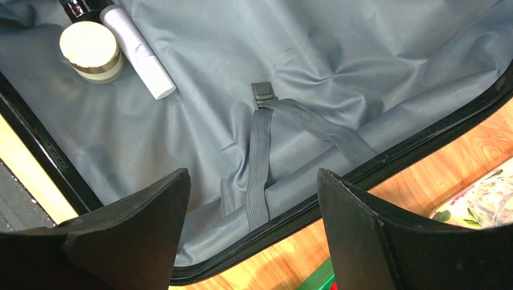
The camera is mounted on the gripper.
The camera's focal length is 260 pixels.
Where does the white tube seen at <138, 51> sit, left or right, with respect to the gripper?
left
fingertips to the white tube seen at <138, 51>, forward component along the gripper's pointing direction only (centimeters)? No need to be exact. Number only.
20
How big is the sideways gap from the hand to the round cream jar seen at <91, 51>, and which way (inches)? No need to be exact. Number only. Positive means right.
-7
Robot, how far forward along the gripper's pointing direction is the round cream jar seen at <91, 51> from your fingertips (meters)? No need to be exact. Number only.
0.18
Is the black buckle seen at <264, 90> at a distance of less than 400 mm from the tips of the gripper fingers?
yes
